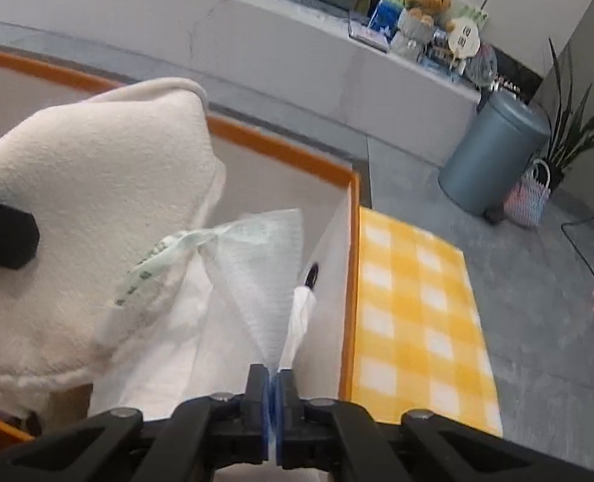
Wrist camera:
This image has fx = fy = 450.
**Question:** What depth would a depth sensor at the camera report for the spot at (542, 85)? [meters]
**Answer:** Looks like 1.65m.

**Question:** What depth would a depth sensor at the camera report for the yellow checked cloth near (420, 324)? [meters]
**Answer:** Looks like 0.38m.

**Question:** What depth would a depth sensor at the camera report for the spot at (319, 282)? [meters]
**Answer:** Looks like 0.27m.

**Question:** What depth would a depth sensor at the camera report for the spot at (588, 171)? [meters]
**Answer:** Looks like 1.86m.

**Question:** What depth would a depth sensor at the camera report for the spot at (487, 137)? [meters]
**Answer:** Looks like 1.38m.

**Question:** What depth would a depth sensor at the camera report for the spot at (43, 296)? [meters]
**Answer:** Looks like 0.15m.

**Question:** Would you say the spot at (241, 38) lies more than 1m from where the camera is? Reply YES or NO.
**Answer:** YES

